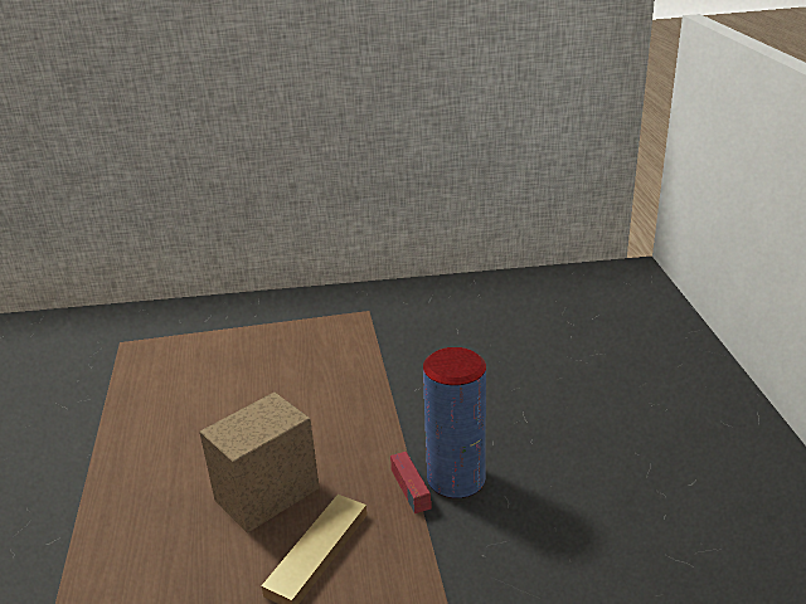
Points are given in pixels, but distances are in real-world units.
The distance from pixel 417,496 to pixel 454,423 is 8 centimetres.
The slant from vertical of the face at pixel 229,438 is 90°.
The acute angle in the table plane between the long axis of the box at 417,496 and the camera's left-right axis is 69°.
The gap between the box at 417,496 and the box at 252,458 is 7 centimetres.
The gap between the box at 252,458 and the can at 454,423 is 10 centimetres.
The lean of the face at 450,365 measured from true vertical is 90°.
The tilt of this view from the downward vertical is 60°.
